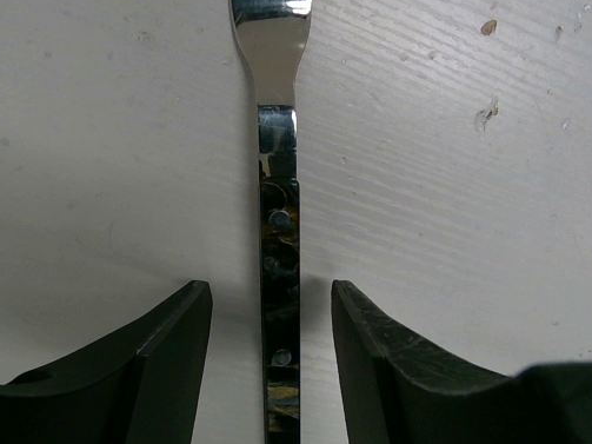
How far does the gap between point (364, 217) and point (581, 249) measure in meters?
0.085

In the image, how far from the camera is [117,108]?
0.448ft

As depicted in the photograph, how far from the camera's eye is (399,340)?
0.090 meters

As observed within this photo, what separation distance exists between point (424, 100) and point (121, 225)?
0.343 feet

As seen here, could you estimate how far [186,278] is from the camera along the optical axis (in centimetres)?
15.0

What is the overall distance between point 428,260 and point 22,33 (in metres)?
0.145

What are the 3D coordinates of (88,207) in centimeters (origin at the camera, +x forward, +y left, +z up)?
(14.1, 6.4, 0.4)

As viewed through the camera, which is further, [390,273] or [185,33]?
[390,273]

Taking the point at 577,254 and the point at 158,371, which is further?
the point at 577,254

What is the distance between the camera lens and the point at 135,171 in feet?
0.462

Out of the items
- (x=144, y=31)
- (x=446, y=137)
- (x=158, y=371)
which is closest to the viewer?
(x=158, y=371)

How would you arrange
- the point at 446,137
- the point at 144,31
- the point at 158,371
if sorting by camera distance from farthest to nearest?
the point at 446,137 > the point at 144,31 > the point at 158,371

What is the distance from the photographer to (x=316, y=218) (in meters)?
0.153

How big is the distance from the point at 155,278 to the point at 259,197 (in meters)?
0.044

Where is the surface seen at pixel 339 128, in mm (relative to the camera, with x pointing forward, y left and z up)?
(148, -14, 30)

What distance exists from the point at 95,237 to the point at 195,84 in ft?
0.186

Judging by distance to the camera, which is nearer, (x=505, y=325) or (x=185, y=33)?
(x=185, y=33)

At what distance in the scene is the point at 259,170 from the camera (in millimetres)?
137

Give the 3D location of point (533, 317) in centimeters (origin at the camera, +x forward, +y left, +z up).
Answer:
(17.3, -9.0, -3.6)

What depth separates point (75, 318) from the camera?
146 millimetres

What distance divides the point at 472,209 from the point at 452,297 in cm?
3.2

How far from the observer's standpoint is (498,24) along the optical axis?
150mm

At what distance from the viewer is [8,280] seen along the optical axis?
14.1 cm
